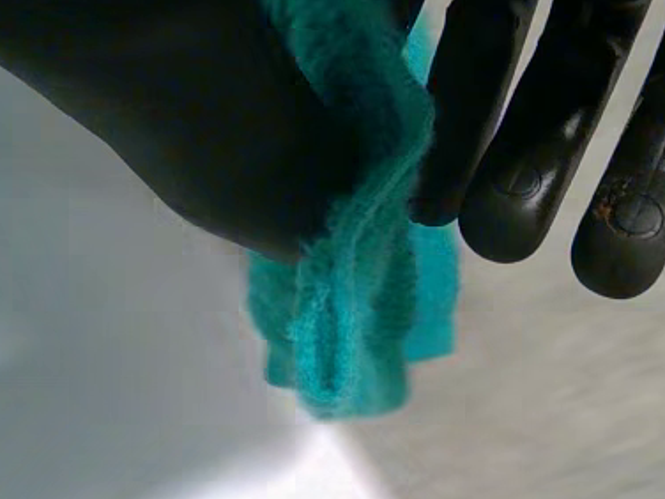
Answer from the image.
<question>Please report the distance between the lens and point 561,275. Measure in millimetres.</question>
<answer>586</answer>
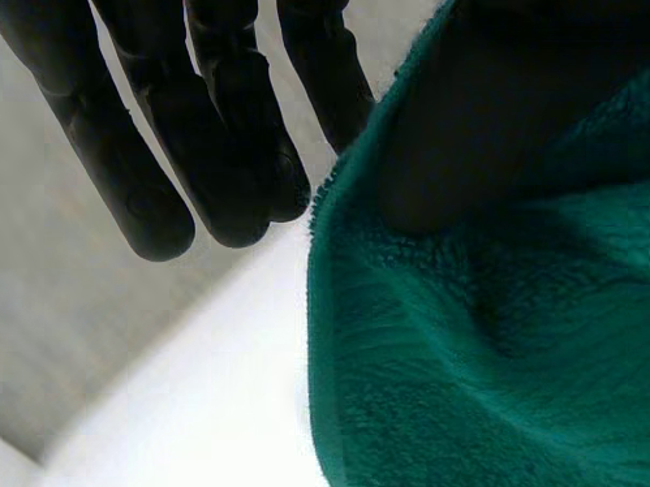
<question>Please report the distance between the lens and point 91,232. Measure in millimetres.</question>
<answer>605</answer>
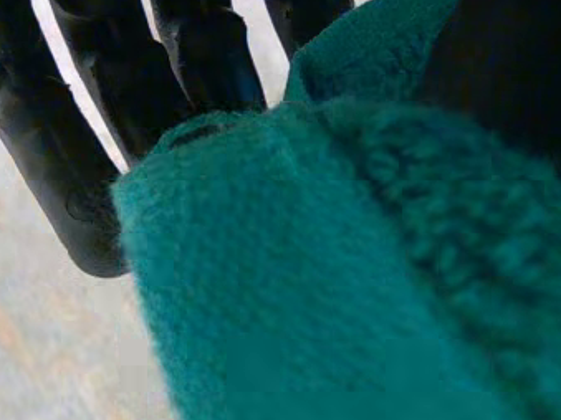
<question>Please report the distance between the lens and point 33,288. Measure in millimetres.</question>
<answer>707</answer>
